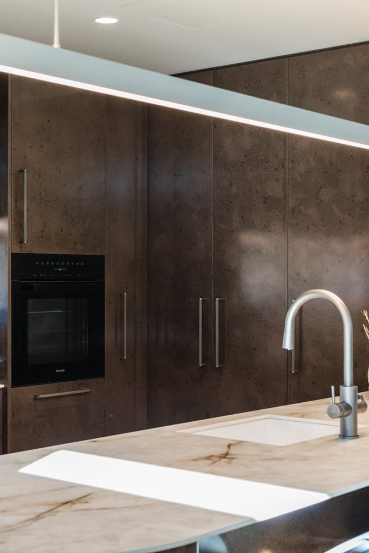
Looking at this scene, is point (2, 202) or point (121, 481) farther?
point (2, 202)

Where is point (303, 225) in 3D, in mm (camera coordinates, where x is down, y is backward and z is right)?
(-261, -4016, 607)

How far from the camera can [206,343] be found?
172 inches

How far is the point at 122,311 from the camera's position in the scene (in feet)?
14.5

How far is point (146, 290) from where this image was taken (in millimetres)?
4605

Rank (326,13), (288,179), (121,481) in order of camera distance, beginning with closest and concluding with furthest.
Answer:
1. (121,481)
2. (326,13)
3. (288,179)

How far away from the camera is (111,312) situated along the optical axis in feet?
14.3

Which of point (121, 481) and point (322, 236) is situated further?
point (322, 236)

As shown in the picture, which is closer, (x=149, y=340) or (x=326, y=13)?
(x=326, y=13)

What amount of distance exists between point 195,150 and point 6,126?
109 centimetres

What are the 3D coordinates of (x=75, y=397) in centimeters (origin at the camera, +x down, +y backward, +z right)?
(64, -415, -57)

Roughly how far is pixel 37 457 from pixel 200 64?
2.85m

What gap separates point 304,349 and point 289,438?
140cm

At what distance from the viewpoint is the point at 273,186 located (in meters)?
4.11

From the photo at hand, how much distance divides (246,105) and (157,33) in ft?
6.46

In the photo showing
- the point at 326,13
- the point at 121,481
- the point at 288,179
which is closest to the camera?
the point at 121,481

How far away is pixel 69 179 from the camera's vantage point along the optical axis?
4133 millimetres

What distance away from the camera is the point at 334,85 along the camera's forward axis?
3.91 metres

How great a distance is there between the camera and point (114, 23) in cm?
359

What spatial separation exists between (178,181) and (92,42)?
3.17 feet

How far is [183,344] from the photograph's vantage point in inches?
176

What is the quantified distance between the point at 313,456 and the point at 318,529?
181 millimetres

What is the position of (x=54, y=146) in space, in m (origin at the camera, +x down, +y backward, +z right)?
(-0.67, -4.07, -0.67)
